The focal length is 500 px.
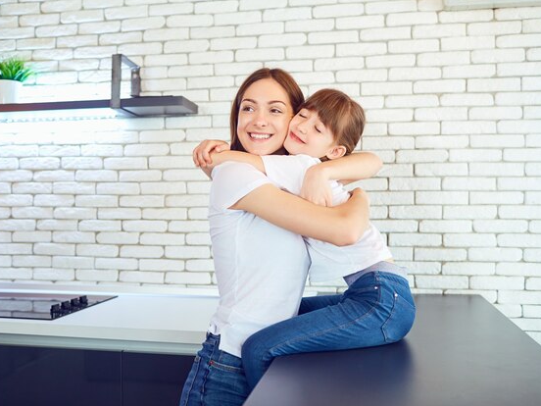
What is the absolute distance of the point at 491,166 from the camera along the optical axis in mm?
2314

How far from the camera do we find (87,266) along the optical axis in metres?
2.57

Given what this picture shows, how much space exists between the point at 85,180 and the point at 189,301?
33.8 inches

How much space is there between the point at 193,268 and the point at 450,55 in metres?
1.60

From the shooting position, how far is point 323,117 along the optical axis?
1592 millimetres

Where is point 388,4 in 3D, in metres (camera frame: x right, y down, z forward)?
(0.56, -0.94, 2.37)

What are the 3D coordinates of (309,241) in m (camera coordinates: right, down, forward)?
(0.11, 0.11, 1.46)

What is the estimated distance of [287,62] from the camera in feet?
7.99

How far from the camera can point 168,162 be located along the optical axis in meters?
2.52

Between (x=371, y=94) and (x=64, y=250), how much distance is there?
1754mm

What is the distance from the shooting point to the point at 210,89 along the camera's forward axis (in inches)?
98.2

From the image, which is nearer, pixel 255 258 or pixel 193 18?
pixel 255 258

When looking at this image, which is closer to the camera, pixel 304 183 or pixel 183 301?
pixel 304 183

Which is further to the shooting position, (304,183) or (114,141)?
(114,141)

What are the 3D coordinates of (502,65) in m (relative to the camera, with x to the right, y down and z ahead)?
(1.07, -0.63, 2.30)

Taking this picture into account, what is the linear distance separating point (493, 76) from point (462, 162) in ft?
1.38

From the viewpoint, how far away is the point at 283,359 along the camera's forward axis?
125cm

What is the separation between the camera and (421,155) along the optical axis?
92.7 inches

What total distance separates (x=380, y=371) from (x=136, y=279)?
164cm

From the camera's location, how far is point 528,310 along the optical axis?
2276mm

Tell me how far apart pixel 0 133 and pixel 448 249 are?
7.86 feet
